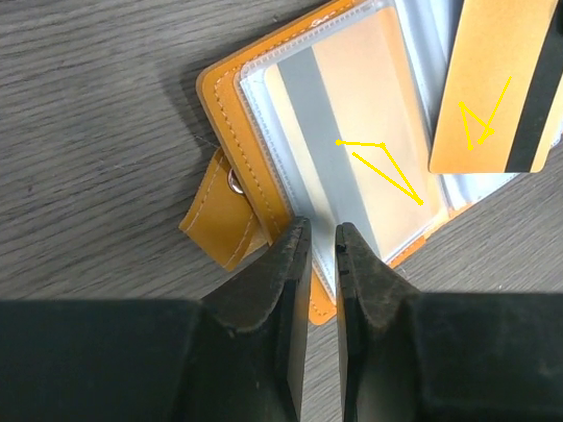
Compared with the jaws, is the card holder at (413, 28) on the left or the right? right
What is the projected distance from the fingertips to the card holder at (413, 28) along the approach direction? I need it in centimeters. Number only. 5
